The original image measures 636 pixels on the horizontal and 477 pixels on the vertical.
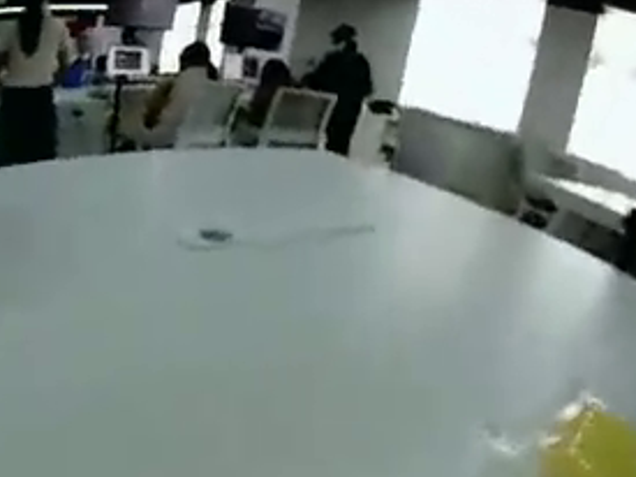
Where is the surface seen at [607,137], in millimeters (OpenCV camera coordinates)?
(2723, -1125, 4089)

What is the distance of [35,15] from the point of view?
2.082 meters

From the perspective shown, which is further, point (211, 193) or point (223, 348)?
point (211, 193)

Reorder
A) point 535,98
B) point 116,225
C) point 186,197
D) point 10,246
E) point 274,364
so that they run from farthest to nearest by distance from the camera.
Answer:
point 535,98
point 186,197
point 116,225
point 10,246
point 274,364

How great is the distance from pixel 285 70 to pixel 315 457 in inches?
135.76

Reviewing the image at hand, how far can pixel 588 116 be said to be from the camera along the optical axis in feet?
13.795

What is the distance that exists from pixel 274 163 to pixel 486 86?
4550 millimetres

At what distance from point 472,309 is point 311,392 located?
0.246m

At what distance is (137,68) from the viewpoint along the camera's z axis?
10.238 ft

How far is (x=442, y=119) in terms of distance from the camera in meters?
1.644

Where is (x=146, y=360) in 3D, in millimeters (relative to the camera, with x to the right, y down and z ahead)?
(-117, 78, 311)

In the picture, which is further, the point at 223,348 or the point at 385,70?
the point at 385,70

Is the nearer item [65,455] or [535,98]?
[65,455]

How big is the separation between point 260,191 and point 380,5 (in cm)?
568.3

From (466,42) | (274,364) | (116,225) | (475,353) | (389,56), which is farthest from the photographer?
(389,56)

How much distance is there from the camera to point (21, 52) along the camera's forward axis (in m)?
2.095

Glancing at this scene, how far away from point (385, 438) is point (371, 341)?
11.7 cm

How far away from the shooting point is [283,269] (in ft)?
1.634

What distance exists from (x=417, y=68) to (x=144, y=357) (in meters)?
5.712

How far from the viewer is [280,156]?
3.861 feet

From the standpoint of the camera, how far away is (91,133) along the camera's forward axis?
281.5 cm

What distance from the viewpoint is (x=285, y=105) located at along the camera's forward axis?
120.67 inches

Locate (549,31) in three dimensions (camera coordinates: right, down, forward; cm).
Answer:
(232.0, -229.4, 439.5)
